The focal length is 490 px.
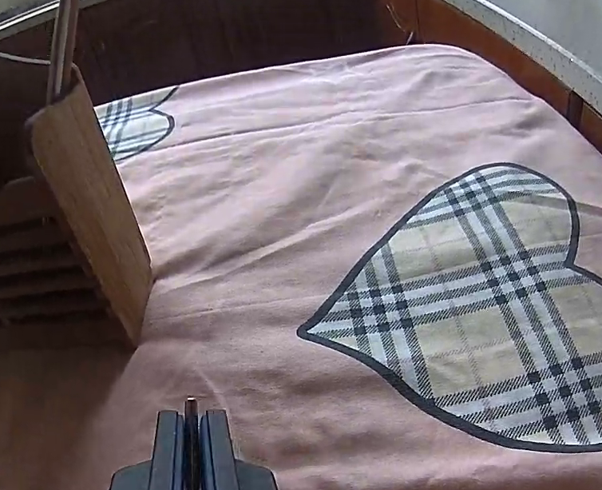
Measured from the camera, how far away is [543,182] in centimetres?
30.8

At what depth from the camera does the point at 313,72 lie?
50.3cm

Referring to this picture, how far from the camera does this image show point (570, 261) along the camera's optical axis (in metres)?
0.256

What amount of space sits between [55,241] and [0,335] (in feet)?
0.317

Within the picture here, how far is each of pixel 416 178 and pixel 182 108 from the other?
0.263 m

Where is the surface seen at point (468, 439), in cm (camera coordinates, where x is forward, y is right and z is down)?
(19.2, 7.6, 7.9)

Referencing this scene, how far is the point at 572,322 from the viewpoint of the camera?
0.225m

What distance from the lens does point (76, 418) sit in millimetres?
221

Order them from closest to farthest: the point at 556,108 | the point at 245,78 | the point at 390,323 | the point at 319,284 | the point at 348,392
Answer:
the point at 348,392 → the point at 390,323 → the point at 319,284 → the point at 556,108 → the point at 245,78

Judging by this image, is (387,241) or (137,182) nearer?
(387,241)

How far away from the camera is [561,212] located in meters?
0.285

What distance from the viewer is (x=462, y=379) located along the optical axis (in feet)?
0.709

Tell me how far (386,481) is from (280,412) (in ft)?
0.197

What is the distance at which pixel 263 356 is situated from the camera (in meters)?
0.242

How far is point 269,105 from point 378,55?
153mm

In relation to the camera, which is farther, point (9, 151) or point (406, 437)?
point (9, 151)

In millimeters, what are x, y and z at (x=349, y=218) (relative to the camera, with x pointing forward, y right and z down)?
(315, 31, -17)

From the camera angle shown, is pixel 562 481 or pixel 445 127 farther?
pixel 445 127

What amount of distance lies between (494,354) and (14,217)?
233 mm

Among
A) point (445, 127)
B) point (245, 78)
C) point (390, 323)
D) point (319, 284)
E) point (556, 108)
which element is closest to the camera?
point (390, 323)

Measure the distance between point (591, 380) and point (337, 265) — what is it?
0.156m

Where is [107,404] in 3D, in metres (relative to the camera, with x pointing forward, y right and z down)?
(0.227, -0.097, 0.081)

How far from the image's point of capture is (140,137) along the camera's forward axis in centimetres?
44.4
